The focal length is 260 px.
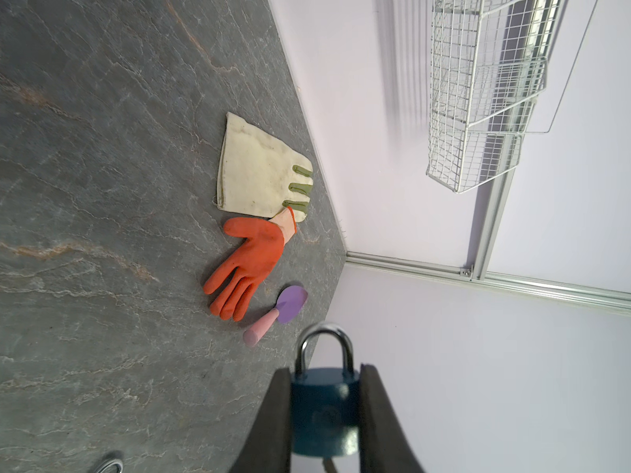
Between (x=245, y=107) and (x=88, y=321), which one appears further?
(x=245, y=107)

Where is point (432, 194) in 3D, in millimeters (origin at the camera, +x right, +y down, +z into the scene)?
(284, -96, 638)

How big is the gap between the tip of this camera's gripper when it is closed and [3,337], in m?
0.266

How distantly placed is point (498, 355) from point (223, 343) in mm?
649

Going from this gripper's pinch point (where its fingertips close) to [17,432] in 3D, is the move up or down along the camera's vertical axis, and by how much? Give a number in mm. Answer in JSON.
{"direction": "down", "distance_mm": 99}

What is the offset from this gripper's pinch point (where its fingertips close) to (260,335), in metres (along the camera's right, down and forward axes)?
(-0.091, 0.102, 0.344)

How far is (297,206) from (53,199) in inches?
14.54

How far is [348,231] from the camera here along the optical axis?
0.854 meters

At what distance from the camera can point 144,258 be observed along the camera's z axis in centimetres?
29.4

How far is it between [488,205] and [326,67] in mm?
428

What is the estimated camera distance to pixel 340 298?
0.831 meters

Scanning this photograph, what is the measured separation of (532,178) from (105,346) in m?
0.706

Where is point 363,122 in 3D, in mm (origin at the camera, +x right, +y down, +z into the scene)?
(103, -228, 563)

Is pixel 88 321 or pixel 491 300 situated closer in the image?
pixel 88 321

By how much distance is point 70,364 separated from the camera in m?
0.247

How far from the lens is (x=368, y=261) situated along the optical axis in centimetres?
88.7

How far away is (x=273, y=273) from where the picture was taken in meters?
0.517

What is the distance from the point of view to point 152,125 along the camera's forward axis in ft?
0.943

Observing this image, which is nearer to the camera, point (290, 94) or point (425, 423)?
point (290, 94)

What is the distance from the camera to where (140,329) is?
0.987 ft

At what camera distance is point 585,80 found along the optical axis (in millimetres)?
372

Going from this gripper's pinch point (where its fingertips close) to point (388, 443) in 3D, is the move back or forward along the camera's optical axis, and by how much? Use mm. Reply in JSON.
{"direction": "back", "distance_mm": 31}

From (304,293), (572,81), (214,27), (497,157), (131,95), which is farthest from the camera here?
(304,293)

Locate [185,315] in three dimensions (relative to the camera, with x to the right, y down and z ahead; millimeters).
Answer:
(-169, 96, 350)

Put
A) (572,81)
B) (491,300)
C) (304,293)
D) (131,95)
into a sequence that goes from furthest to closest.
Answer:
(491,300) → (304,293) → (572,81) → (131,95)

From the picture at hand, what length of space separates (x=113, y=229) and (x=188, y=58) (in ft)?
0.672

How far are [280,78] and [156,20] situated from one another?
0.230 metres
